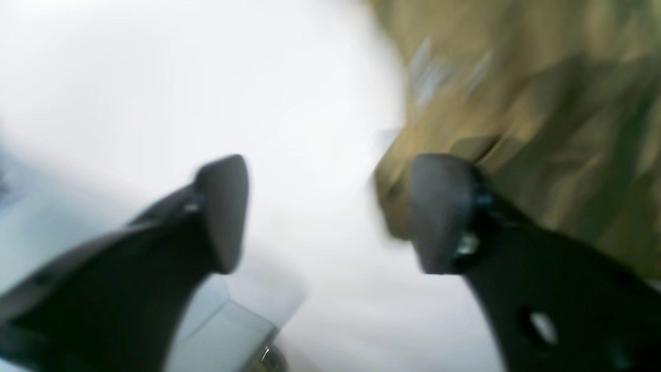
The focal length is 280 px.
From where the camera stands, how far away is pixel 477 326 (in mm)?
227

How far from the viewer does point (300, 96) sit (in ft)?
0.649

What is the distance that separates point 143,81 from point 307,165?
7.38 inches

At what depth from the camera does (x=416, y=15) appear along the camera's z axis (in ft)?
0.444

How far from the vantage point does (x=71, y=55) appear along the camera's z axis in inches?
12.30

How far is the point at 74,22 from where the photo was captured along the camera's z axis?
27.8cm

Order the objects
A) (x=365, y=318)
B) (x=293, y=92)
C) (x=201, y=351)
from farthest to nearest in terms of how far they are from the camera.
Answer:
1. (x=201, y=351)
2. (x=365, y=318)
3. (x=293, y=92)

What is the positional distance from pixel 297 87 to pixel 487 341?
0.249 metres

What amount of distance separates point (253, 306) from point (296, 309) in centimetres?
9.4

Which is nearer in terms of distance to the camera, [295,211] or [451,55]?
[451,55]

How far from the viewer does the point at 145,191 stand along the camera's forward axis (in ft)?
1.289

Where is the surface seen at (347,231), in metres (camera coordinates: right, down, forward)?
(0.010, 0.037, 0.244)

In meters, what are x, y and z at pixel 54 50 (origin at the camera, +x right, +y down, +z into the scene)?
(-0.336, -0.165, 0.327)

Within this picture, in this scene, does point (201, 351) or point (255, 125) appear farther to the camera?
point (201, 351)

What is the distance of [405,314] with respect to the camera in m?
0.263

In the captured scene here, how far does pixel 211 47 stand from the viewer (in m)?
0.213

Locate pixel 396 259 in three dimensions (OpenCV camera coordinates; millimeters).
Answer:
(50, 59, 233)

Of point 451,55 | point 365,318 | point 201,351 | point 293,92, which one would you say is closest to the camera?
point 451,55

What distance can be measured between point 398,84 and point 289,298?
0.968ft

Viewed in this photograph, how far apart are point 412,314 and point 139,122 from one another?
34.8 cm

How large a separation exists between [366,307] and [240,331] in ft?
0.844

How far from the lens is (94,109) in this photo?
348 millimetres

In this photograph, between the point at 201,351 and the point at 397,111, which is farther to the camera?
the point at 201,351
